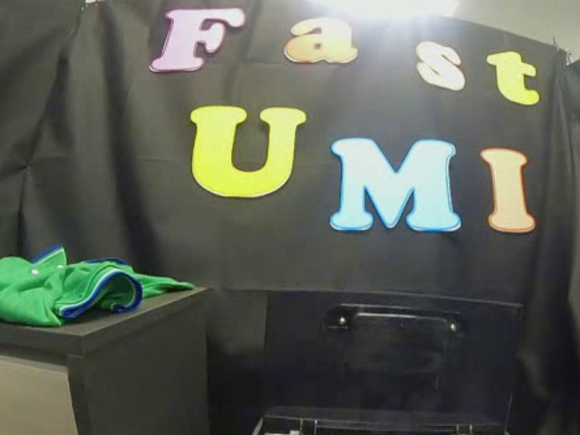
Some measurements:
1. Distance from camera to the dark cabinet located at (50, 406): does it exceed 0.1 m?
yep
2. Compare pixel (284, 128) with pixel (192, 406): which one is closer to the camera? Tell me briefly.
Should be pixel (192, 406).
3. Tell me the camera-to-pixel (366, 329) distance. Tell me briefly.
Close to 0.535 m.
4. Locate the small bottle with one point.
There isn't a small bottle in this view.
